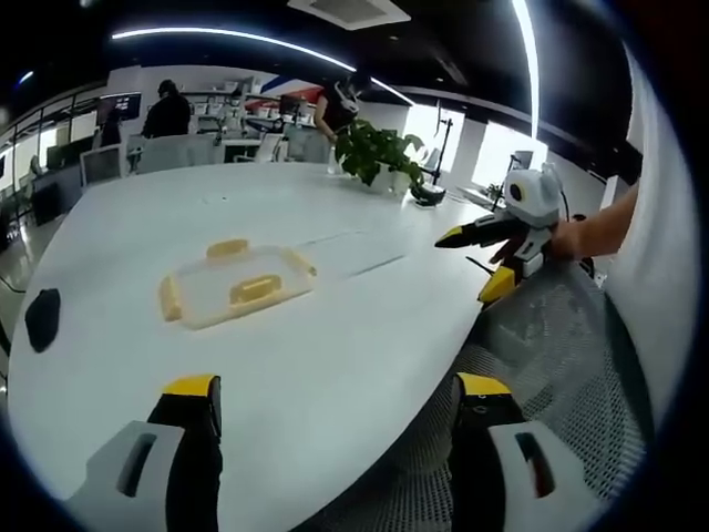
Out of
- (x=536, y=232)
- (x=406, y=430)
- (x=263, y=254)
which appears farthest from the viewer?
(x=263, y=254)

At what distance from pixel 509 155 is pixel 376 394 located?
5892 millimetres

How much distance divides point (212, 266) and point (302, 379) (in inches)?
8.01

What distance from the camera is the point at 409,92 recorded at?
472.3 centimetres

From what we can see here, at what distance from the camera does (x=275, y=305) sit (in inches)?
10.06

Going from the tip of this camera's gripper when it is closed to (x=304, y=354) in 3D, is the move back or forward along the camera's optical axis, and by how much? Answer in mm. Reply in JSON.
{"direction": "forward", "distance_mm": 85}

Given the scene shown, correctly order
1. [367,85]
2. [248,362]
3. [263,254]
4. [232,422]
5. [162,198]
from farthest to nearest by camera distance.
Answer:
[367,85] > [162,198] > [263,254] > [248,362] > [232,422]

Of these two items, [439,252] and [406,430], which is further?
[439,252]

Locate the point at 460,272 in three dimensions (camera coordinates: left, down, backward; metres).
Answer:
(-0.231, 0.008, -0.440)

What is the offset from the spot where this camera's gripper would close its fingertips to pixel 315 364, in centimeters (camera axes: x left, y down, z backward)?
(2.7, 3.8, -7.9)

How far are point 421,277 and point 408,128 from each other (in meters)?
6.171

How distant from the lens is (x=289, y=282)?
298 mm

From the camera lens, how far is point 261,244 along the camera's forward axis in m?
0.364

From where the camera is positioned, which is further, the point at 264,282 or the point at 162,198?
the point at 162,198

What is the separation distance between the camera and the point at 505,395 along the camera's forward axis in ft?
0.240

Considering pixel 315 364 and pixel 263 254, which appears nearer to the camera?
pixel 315 364

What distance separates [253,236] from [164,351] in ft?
0.841

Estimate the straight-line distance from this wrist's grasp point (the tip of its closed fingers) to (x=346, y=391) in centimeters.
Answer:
8.2

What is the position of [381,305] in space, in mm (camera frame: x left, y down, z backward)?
(-45, 48, -299)

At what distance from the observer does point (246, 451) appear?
0.384 ft

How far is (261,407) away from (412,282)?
0.287 metres

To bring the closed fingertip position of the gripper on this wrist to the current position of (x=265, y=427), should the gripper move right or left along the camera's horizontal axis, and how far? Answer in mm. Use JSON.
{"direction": "left", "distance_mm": 58}

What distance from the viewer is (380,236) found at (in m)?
0.502

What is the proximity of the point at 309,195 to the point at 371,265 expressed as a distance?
38.3 cm

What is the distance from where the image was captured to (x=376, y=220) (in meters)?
0.594

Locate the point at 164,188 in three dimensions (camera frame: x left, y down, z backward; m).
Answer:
(0.564, -0.245, -0.533)

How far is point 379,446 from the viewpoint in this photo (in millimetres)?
143
